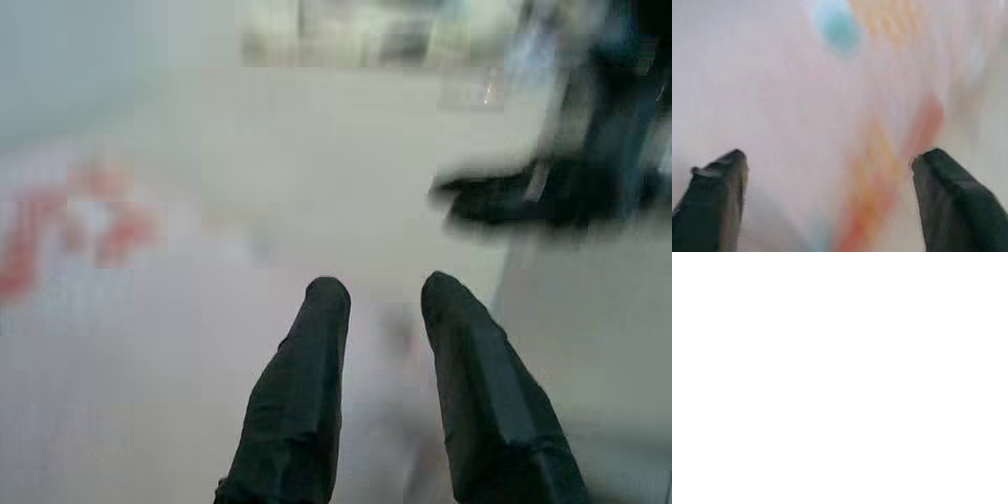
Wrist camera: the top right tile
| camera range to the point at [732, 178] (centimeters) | 9.2 |
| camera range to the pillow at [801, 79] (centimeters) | 21.5 |
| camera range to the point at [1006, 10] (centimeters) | 35.5 |
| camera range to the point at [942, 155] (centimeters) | 10.6 |
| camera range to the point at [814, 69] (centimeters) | 22.0 |
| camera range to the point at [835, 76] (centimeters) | 22.1 |
